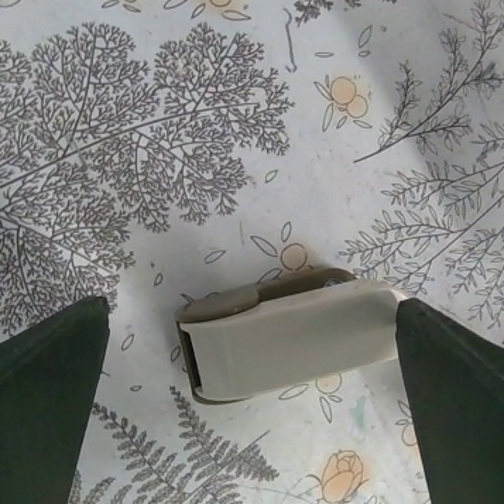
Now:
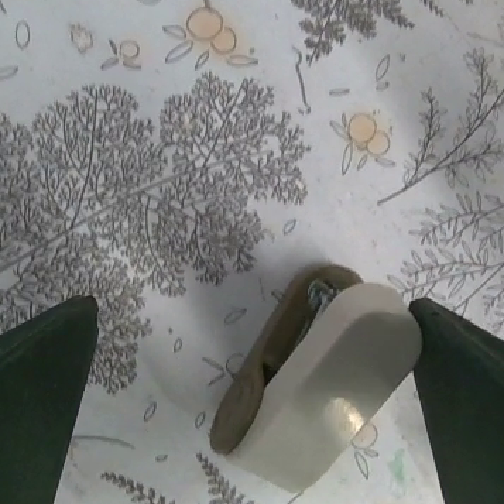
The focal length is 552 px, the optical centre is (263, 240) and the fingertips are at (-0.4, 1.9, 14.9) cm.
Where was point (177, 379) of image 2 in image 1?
[155, 312]
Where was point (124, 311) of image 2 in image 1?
[109, 242]
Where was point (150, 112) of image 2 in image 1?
[146, 54]
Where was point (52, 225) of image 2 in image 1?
[45, 152]
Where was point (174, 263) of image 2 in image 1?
[160, 200]
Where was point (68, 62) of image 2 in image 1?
out of view
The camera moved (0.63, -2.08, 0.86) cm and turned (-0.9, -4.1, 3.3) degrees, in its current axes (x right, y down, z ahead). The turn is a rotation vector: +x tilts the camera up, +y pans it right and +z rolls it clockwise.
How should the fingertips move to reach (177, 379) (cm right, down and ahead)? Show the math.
Same point in image 1: (155, 312)
Lens distortion: small
With the camera's turn undone = (155, 312) rotated by (0.9, 4.1, -3.3) degrees = (200, 307)
Disparity in y = 307 − 379 = -72 px
Pixels from centre = 307 − 240 = 67 px
Depth = (focal length × move down − pixels from centre × move ahead) / disparity = (552 × (-2.08) − 67 × 0.86) / (-72) = (-1148.16 − 57.62) / (-72) = -1205.78 / (-72) = 16.7 cm
Right of the camera = (x − centre x) × depth / focal length = (177 − 263) × 16.7 / 552 = -2.6 cm
Down from the camera = (y − centre y) × depth / focal length = (379 − 240) × 16.7 / 552 = 4.2 cm
Offset = (right, down, depth) − fingertips = (-2.6, 4.2, 16.7) − (-0.4, 1.9, 14.9) = (-2.2, 2.3, 1.8) cm
If I closed now, would that point be between the fingertips? no
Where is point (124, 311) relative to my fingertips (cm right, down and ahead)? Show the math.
Same point in image 1: (109, 242)
Lens distortion: small
With the camera's turn undone = (109, 242) rotated by (0.9, 4.1, -3.3) degrees = (151, 241)
Disparity in y = 241 − 311 = -70 px
Pixels from centre = 241 − 240 = 1 px
Depth = (focal length × move down − pixels from centre × move ahead) / disparity = (552 × (-2.08) − 1 × 0.86) / (-70) = (-1148.16 − 0.86) / (-70) = -1149.02 / (-70) = 16.4 cm
Right of the camera = (x − centre x) × depth / focal length = (124 − 263) × 16.4 / 552 = -4.1 cm
Down from the camera = (y − centre y) × depth / focal length = (311 − 240) × 16.4 / 552 = 2.1 cm
Offset = (right, down, depth) − fingertips = (-4.1, 2.1, 16.4) − (-0.4, 1.9, 14.9) = (-3.7, 0.2, 1.5) cm
If I closed now, would that point be between the fingertips? maybe
